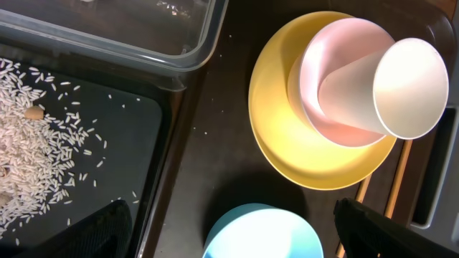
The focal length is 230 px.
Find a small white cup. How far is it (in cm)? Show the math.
Position in the image: (383, 94)
Edges: (368, 55), (406, 138)
Size in pixels = √((406 - 368)² + (138 - 55)²) = 91 px
Real size ≈ 7.3 cm
Distance from the camera = focal length × real size / size in pixels = 230 × 7.3 / 91 = 18.5 cm
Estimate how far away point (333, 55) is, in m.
0.244
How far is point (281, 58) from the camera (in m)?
0.240
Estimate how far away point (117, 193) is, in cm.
21.9
